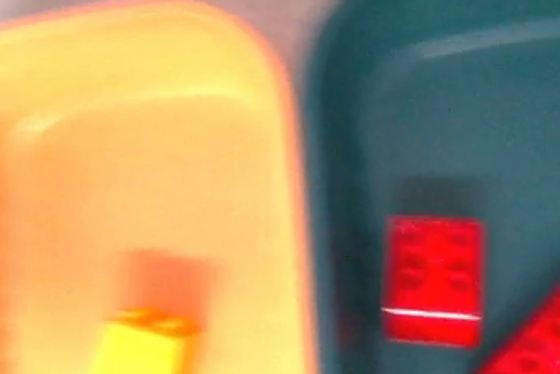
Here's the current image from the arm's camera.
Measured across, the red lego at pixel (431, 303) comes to 34 mm.
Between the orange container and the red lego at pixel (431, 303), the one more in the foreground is the red lego.
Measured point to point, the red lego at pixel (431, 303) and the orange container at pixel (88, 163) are 163 mm apart.
